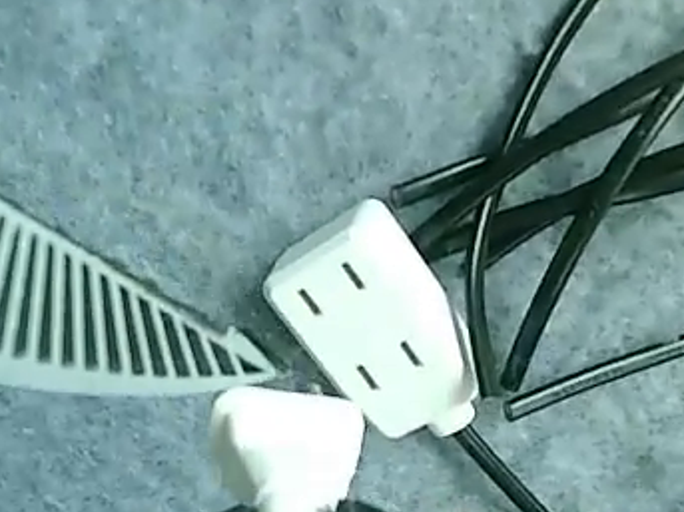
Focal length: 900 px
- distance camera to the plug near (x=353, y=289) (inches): 8
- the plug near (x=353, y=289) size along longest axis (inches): 2
